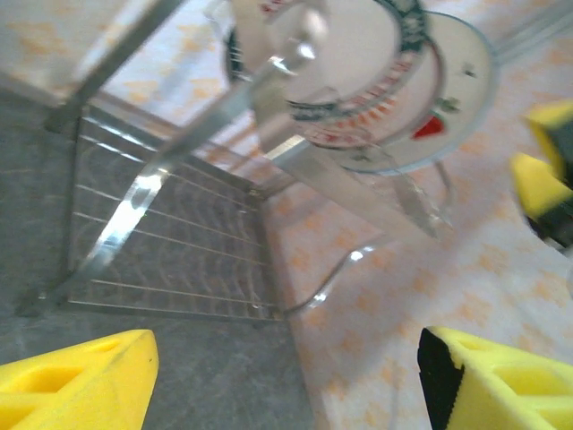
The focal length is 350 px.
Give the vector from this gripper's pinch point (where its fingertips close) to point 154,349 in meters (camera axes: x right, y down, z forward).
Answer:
(-0.036, 0.002, 0.003)

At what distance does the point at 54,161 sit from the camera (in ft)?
1.566

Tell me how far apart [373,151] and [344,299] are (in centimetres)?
48.5

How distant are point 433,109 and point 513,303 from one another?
0.429 meters

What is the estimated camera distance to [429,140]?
341 mm

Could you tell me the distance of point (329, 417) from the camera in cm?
74.1

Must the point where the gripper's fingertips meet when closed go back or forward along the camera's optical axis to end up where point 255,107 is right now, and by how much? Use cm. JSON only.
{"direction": "forward", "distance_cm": 15.4}

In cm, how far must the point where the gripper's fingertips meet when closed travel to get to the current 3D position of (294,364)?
67.2

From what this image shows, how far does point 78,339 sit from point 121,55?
0.339 meters

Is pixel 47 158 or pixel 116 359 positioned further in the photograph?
pixel 47 158

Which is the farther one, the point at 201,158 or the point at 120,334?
the point at 201,158

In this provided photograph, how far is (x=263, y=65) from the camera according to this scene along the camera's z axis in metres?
0.229

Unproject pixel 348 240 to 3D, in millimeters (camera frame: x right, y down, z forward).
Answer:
(148, 55, 781)

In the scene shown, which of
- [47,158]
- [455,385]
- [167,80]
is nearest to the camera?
[455,385]

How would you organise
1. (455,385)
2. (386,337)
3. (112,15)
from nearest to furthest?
(455,385) → (112,15) → (386,337)

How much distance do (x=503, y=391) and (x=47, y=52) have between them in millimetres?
556

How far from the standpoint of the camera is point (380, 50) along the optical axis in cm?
30.1

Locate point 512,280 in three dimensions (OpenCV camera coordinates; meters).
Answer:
(0.392, 0.111, 0.594)

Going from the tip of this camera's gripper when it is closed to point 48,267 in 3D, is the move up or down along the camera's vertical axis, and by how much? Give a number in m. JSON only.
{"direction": "down", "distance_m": 0.027}

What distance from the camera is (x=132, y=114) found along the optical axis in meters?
0.565

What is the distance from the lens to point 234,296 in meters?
0.593

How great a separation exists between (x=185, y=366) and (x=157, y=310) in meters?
0.108

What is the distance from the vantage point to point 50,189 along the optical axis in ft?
1.501

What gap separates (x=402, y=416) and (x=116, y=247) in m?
0.620

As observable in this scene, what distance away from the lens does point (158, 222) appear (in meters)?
0.527

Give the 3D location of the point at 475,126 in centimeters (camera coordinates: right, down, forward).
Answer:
(18.1, -8.3, 32.6)

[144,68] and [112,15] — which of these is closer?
[112,15]
